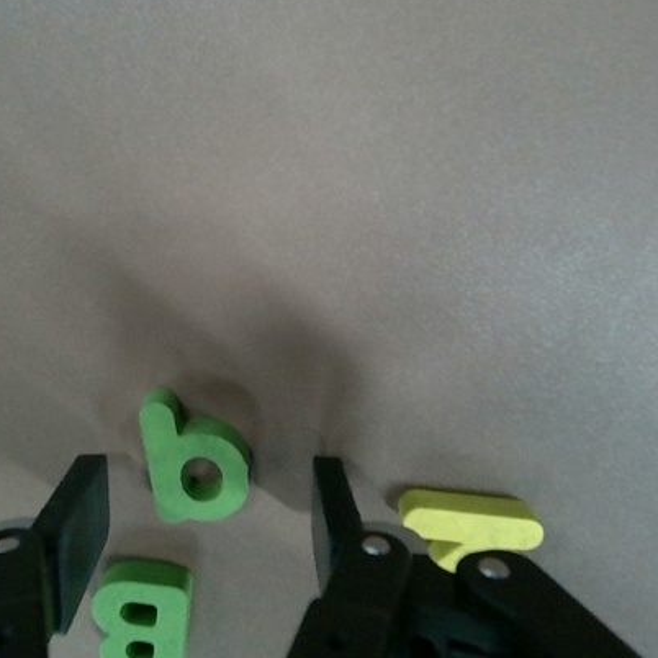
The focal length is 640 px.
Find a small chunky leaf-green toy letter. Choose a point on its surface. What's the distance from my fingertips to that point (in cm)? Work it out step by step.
Where the fingertips would meet: pixel (207, 512), depth: about 16.4 cm
Small chunky leaf-green toy letter: pixel (207, 437), depth: about 15.1 cm
Forward = object depth - fingertip depth = 15.1 - 16.4 = -1.3 cm
Right of the fingertips: about 0.1 cm
Down from the fingertips: about -2.3 cm
Distance = sqrt(forward^2 + right^2 + down^2) = sqrt((-1.3)^2 + 0.1^2 + (-2.3)^2) = 2.6 cm
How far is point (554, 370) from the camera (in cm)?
14.9
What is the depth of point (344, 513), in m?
0.130
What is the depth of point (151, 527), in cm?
16.6
